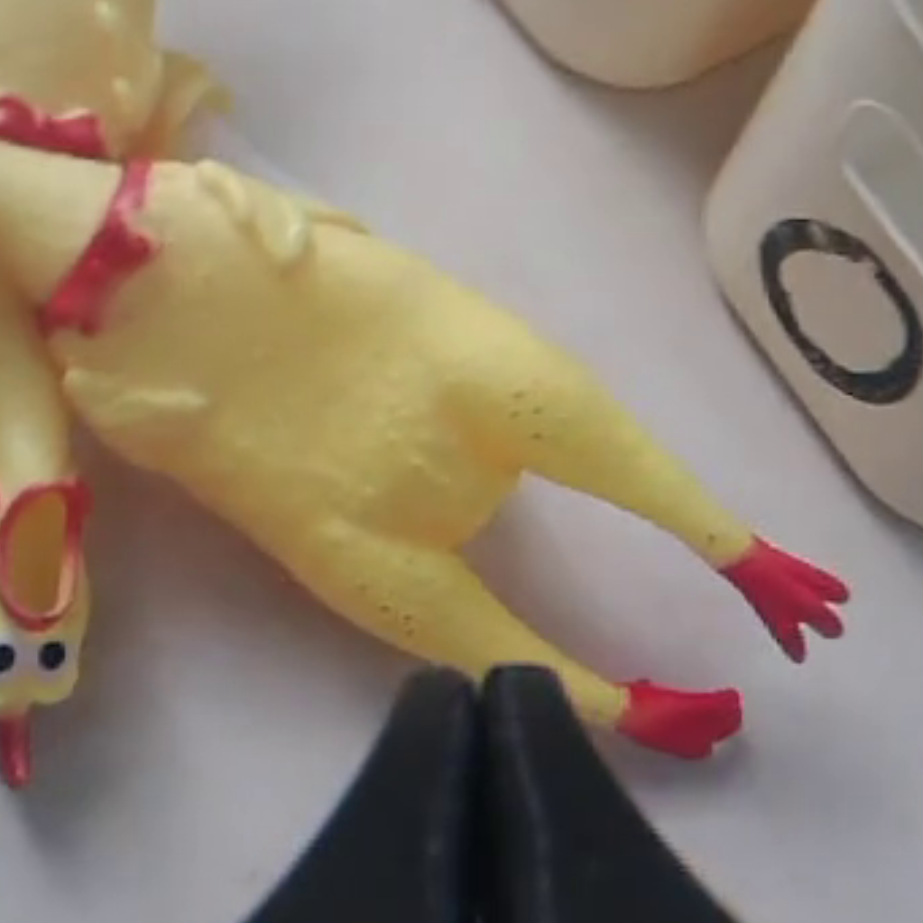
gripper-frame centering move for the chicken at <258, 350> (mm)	left by 51, down by 27
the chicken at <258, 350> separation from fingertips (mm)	214
